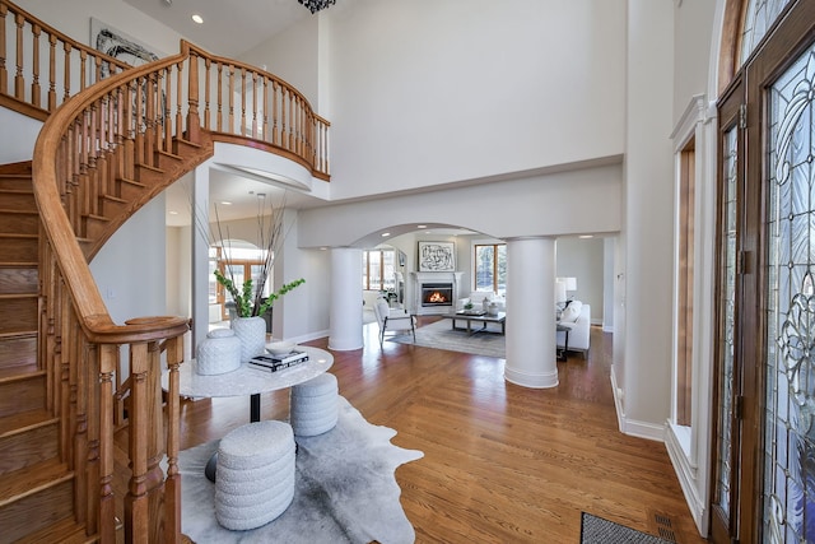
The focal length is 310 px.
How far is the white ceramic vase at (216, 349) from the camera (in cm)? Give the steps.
Endpoints: (218, 328), (218, 374)
True size ≈ 29.3 cm
Size in pixels = 374 − 328 = 46 px
Distance = focal length × true size / size in pixels = 310 × 29.3 / 46 = 197.5 cm
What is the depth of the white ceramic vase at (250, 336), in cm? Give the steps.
Endpoints: (248, 317), (248, 361)
True size ≈ 32.0 cm
Size in pixels = 361 − 317 = 44 px
Distance = focal length × true size / size in pixels = 310 × 32.0 / 44 = 225.5 cm
